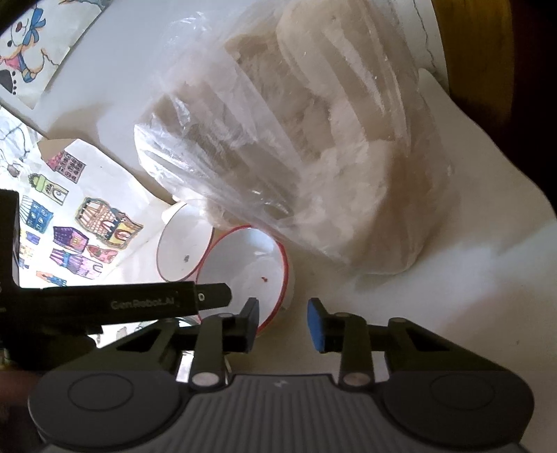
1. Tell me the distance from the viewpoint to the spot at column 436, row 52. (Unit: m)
Approx. 0.156 metres.
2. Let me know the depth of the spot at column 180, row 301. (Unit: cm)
Approx. 14.0 centimetres.
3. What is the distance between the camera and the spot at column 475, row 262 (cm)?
Approx. 13.1 centimetres.
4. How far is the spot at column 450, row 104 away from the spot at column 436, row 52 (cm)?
Approx. 5.2 centimetres.
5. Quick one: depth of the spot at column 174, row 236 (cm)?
Approx. 26.5 centimetres.
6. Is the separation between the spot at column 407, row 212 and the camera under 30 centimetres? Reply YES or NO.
YES.
